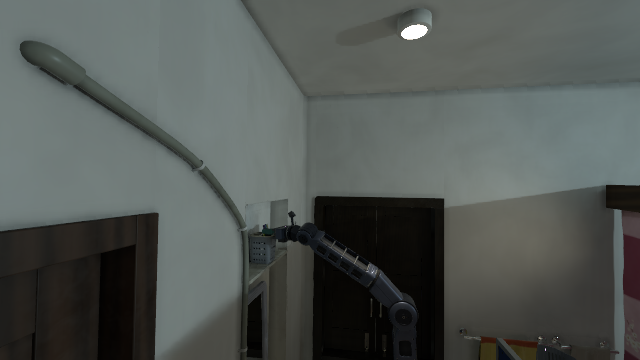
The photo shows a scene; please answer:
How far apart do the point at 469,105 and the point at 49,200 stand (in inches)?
78.60

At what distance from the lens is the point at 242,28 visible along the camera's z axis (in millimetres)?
949

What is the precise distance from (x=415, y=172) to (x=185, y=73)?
1508mm

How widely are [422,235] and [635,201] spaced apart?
110.2cm

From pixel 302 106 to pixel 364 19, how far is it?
905 mm

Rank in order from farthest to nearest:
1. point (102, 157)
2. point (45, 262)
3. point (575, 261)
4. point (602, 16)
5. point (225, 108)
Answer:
1. point (575, 261)
2. point (602, 16)
3. point (225, 108)
4. point (102, 157)
5. point (45, 262)

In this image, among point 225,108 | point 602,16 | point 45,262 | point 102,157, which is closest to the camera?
point 45,262

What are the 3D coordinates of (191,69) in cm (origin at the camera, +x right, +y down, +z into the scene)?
(-32.5, -28.0, 67.2)

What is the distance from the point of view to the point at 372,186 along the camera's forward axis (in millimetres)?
1827

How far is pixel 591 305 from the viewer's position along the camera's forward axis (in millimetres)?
1599

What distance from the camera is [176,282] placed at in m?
0.624

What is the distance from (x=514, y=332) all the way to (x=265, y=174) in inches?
71.86

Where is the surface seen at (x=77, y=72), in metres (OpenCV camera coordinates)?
(-0.347, -0.154, 0.379)

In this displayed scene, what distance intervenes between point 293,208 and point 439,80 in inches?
46.76

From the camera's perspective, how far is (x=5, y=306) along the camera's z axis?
0.371m

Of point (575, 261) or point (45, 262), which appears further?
point (575, 261)

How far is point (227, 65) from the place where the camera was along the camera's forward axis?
848 millimetres

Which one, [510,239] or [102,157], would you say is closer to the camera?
[102,157]

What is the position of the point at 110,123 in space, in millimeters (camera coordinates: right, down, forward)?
(-362, -98, 458)

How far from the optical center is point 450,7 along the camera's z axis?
95.7cm

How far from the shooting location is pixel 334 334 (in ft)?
6.263

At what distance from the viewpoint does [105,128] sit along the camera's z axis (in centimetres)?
45.0

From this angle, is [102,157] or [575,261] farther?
[575,261]
